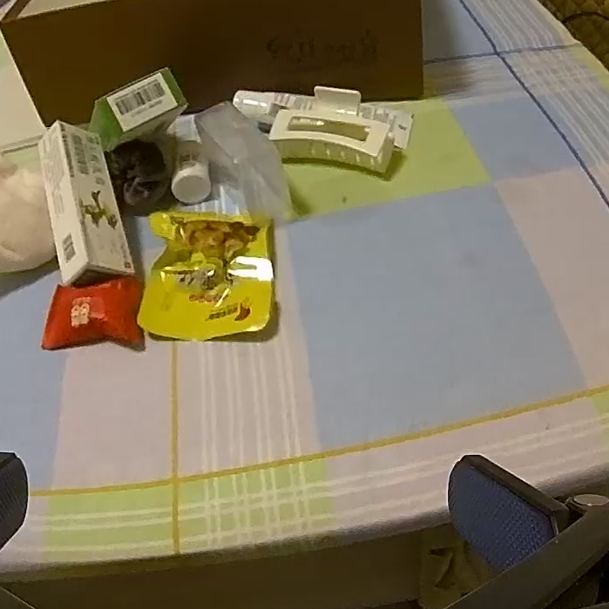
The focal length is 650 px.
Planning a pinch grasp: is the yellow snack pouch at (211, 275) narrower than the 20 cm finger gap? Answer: yes
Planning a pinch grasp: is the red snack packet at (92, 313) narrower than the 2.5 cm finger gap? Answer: no
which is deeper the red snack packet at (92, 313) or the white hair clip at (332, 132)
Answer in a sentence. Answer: In terms of distance to the camera, between the red snack packet at (92, 313) and the white hair clip at (332, 132) the larger belongs to the white hair clip.
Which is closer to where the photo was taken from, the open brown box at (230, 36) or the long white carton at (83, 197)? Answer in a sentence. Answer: In this photo, of the open brown box at (230, 36) and the long white carton at (83, 197), the one closer to the camera is the long white carton.
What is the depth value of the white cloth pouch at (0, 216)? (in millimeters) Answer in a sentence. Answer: The camera is separated from the white cloth pouch at (0, 216) by 425 mm.
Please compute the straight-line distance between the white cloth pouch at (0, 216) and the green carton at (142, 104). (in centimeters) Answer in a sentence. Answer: As the crow flies, the white cloth pouch at (0, 216) to the green carton at (142, 104) is 12.3 cm.
